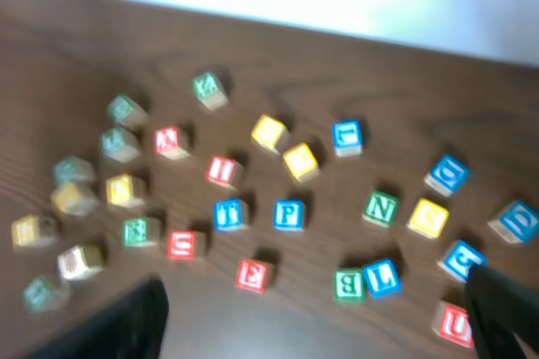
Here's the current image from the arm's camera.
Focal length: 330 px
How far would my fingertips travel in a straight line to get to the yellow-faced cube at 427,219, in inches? 10.3 in, roughly.
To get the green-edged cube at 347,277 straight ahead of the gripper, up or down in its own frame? It's down.
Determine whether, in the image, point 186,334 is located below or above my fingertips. Point 186,334 appears below the fingertips in the image.
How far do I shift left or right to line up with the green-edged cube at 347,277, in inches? 1.6 in right, more or less.
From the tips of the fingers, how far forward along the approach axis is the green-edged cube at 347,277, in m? Approx. 0.183 m.
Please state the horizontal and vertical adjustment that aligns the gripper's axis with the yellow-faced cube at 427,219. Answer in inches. Shift 4.8 in right and 4.0 in down.
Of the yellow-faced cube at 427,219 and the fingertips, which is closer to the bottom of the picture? The fingertips are closer to the bottom edge than the yellow-faced cube at 427,219.
